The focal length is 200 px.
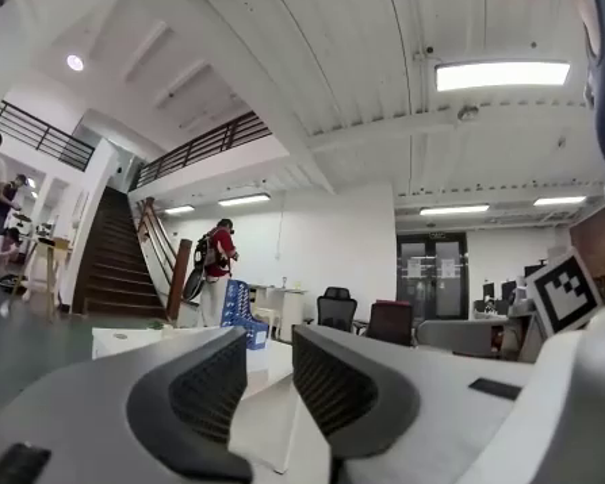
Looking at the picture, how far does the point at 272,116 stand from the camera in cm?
178.8

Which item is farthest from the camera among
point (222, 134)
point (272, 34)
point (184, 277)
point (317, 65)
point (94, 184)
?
point (222, 134)

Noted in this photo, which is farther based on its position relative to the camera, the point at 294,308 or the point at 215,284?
the point at 294,308

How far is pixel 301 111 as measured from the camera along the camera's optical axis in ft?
6.578

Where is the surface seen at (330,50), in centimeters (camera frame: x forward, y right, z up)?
(129.9, 30.2, 158.6)

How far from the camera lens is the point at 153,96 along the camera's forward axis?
4.942 m

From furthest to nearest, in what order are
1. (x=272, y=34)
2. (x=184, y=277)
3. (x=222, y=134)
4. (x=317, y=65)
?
(x=222, y=134) → (x=184, y=277) → (x=317, y=65) → (x=272, y=34)

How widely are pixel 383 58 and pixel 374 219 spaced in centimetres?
222.5

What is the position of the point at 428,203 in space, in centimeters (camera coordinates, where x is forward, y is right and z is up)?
(361.9, 241.1, 68.5)

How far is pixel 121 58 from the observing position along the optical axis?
3.220 m

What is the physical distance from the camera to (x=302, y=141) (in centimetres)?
220.3

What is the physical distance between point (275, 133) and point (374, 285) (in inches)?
96.25

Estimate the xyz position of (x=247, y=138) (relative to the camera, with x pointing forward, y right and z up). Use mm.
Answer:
(3133, -923, 1787)

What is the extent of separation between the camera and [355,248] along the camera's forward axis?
3.192 meters

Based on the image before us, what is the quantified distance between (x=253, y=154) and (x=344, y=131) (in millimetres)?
1310

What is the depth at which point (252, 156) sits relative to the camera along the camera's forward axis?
2714mm

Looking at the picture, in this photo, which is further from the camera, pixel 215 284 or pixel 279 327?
pixel 279 327

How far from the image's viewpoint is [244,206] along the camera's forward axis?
4.346 m

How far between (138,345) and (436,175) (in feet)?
12.870

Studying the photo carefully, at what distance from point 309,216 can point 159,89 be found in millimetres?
6881

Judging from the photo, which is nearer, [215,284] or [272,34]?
[272,34]

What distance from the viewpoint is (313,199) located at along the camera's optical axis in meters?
3.686

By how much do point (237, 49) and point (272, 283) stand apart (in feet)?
10.983
